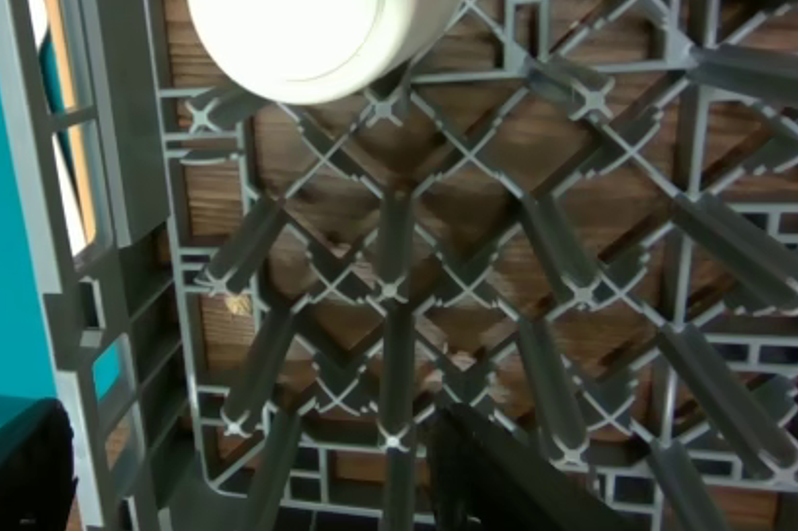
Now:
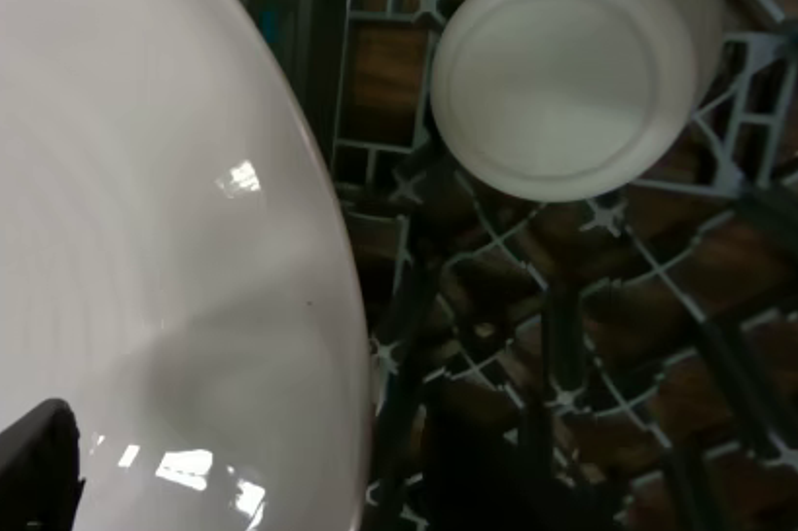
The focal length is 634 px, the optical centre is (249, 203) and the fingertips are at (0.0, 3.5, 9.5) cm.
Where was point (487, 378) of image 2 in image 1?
[344, 294]
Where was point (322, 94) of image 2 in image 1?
[131, 51]
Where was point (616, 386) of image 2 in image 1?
[457, 274]
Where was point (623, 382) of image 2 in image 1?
[467, 269]
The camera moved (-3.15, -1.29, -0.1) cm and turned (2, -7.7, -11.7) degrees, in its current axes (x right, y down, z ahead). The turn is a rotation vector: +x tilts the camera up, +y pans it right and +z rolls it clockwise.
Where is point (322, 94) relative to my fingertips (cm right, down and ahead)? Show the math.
Match in image 1: (131, 51)
Lens distortion: small
Corrected for the turn = (131, 51) rotated by (-2, 7.7, 11.7) degrees = (248, 64)
Parallax in x = 248 - 322 = -74 px
Pixels from centre = 248 - 249 = -1 px
Depth = (focal length * move right - pixels from centre * move ahead) / parallax = (634 * (-3.15) - (-1) * (-0.1)) / (-74) = (-1997.1 - 0.1) / (-74) = -1997.2 / (-74) = 27.0 cm
Right of the camera = (x - centre x) * depth / focal length = (322 - 249) * 27.0 / 634 = 3.1 cm
Down from the camera = (y - centre y) * depth / focal length = (94 - 203) * 27.0 / 634 = -4.6 cm
From the fingertips = (right, down, depth) - fingertips = (3.1, -4.6, 27.0) - (0.0, 3.5, 9.5) = (3.1, -8.1, 17.5) cm
Between the fingers? no
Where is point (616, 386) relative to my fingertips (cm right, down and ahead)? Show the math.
Match in image 1: (457, 274)
Lens distortion: small
Corrected for the turn = (457, 274) rotated by (-2, 7.7, 11.7) degrees = (535, 353)
Parallax in x = 535 - 616 = -81 px
Pixels from centre = 535 - 249 = 286 px
Depth = (focal length * move right - pixels from centre * move ahead) / parallax = (634 * (-3.15) - 286 * (-0.1)) / (-81) = (-1997.1 - (-28.6)) / (-81) = -1968.5 / (-81) = 24.3 cm
Right of the camera ~ 14.2 cm
Down from the camera ~ 7.1 cm
From the fingertips = (right, down, depth) - fingertips = (14.2, 7.1, 24.3) - (0.0, 3.5, 9.5) = (14.2, 3.6, 14.8) cm
Between the fingers? no
